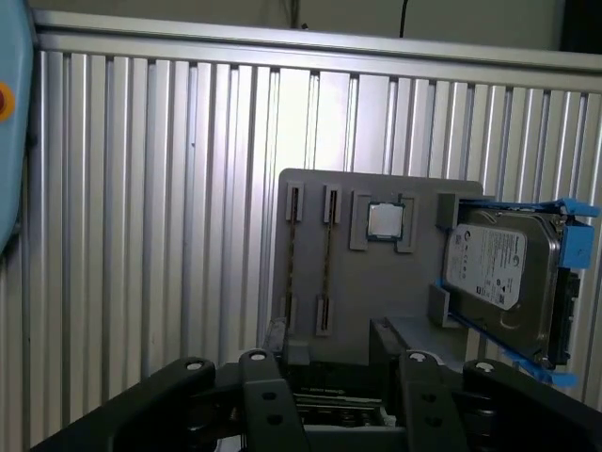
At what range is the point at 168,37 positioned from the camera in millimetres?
350

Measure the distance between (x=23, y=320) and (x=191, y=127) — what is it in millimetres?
259

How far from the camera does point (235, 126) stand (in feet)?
1.189

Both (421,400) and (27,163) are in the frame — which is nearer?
(421,400)

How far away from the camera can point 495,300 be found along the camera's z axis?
0.284 metres

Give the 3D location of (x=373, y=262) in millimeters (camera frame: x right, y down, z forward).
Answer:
(72, 32, 372)

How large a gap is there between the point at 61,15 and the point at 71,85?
6.3 centimetres

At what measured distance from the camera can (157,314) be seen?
0.378 meters

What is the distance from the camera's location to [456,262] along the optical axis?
0.344m

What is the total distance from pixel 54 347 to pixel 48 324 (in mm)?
25

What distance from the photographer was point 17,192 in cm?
33.8

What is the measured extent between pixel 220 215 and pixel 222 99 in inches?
4.42

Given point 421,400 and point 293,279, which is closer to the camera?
point 421,400

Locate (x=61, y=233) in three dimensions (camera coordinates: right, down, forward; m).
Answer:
(-0.238, 0.003, 0.366)

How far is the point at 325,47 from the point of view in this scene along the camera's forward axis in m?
0.357

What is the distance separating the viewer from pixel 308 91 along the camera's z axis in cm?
36.1

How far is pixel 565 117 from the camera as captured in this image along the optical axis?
14.74 inches

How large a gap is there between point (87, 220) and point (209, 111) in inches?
6.41

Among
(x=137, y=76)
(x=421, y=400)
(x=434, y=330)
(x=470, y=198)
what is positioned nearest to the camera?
(x=421, y=400)

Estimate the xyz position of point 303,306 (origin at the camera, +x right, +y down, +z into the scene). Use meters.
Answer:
(0.002, 0.076, 0.373)

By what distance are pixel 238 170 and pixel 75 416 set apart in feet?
1.012

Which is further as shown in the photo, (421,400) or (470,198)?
(470,198)

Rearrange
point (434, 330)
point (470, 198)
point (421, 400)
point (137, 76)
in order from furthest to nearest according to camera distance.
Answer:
point (434, 330), point (137, 76), point (470, 198), point (421, 400)
